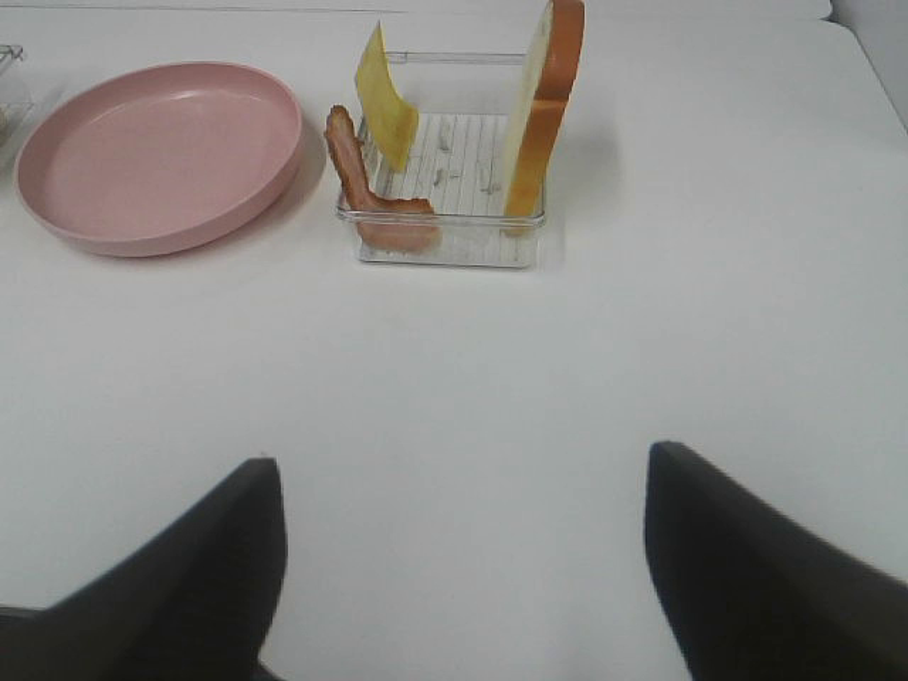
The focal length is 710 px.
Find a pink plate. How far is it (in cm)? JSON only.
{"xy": [165, 156], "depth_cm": 54.7}
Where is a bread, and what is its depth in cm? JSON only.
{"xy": [554, 57], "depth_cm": 40.1}
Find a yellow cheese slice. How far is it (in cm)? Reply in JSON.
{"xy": [392, 119], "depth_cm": 54.2}
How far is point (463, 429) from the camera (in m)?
0.397
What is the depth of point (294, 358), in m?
0.431
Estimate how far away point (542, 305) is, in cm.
45.3
